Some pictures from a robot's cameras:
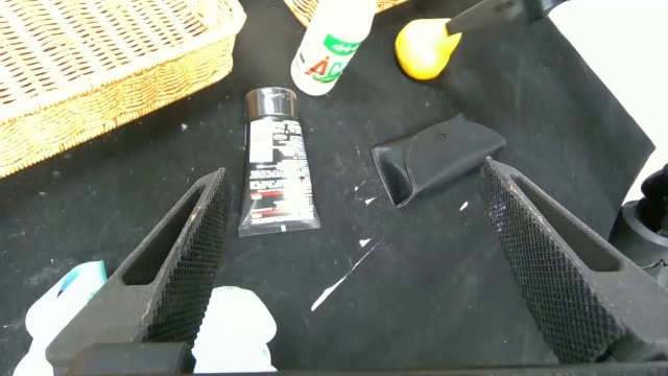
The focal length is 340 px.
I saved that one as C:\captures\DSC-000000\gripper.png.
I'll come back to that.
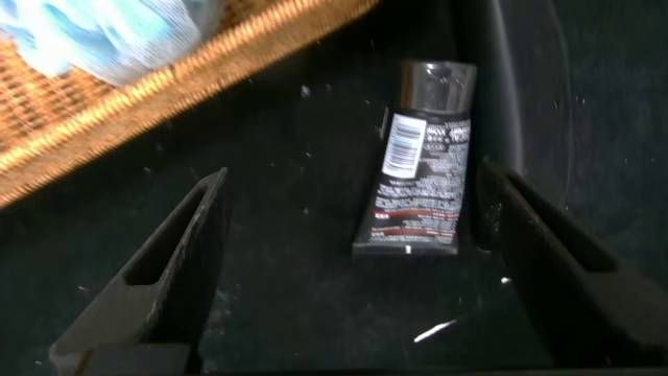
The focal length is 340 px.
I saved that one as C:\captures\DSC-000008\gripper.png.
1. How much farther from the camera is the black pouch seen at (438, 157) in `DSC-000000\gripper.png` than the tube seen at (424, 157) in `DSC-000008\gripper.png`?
17.9 centimetres
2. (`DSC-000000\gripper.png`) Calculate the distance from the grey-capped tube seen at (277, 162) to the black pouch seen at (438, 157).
18.5 centimetres
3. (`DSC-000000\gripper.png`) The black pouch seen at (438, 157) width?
6.7 centimetres
